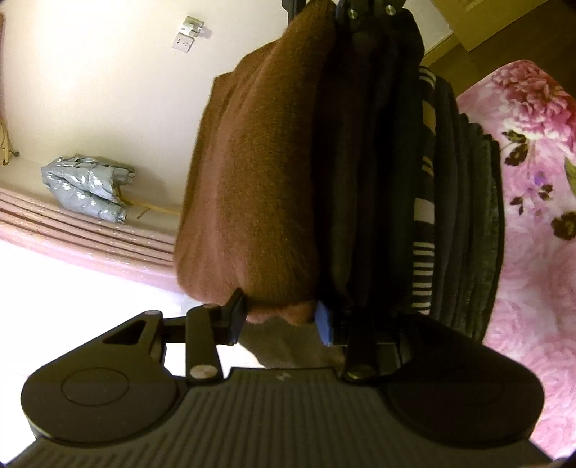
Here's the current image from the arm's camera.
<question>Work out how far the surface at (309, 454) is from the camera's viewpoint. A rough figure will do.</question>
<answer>4cm</answer>
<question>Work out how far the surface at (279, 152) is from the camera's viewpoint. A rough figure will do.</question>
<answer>11cm</answer>
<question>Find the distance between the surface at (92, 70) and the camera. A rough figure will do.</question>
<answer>90cm</answer>
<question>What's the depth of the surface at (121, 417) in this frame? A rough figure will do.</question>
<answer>4cm</answer>
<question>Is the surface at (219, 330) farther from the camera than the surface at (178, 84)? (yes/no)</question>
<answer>no</answer>
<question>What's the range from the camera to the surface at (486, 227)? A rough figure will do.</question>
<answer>25cm</answer>
